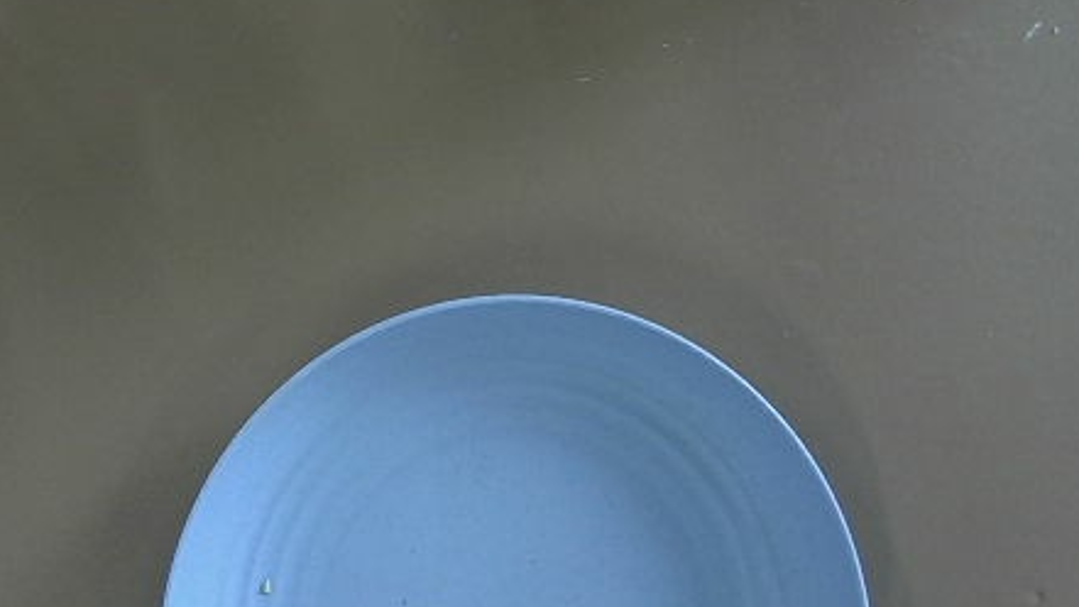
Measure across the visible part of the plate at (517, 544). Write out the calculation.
True size ≈ 21.4 cm
Edges: (179, 542), (850, 542)
Size in pixels = 850 − 179 = 671 px
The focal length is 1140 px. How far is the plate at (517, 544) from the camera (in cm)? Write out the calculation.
Depth = focal length × true size ÷ size in pixels = 1140 × 21.4 ÷ 671 = 36.4 cm
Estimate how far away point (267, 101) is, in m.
0.405
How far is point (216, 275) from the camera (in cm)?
39.8
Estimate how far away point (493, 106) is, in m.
0.406
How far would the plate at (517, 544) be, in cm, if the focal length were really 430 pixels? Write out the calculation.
Depth = focal length × true size ÷ size in pixels = 430 × 21.4 ÷ 671 = 13.7 cm
